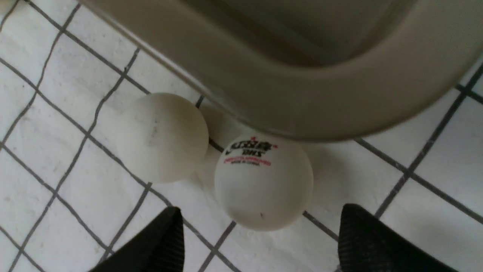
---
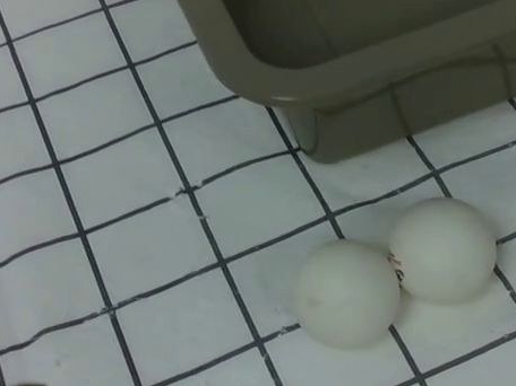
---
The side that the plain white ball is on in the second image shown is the right.
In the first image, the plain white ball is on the left.
